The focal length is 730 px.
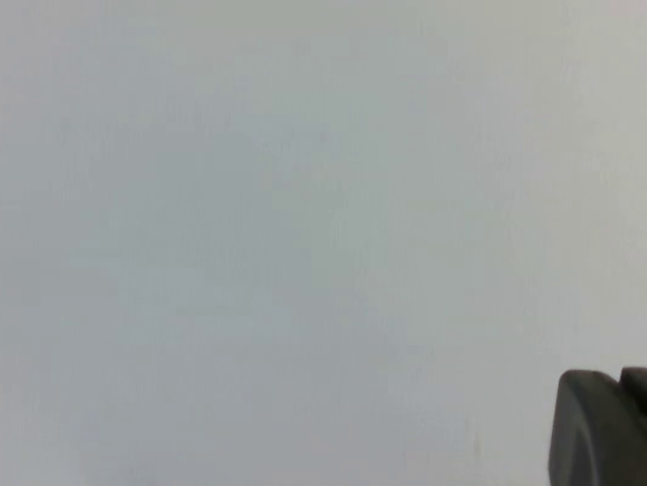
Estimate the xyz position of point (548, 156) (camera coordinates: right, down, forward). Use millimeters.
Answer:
(114, -44, 368)

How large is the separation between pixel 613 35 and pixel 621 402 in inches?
12.09

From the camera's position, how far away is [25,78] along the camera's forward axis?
36.4 centimetres

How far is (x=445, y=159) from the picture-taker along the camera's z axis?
368 millimetres

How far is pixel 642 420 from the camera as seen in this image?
0.093 meters

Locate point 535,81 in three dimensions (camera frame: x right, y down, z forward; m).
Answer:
(0.105, -0.080, 0.363)

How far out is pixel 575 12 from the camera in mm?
357

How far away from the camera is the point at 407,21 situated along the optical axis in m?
0.359

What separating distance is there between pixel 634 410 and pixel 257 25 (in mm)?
303

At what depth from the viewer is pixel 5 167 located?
37.0 cm

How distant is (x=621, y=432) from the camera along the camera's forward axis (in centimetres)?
8.9

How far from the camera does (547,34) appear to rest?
1.178ft

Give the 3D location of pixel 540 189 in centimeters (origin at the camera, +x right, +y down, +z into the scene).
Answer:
(11.0, -2.7, 37.1)

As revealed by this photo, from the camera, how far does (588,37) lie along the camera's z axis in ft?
1.179
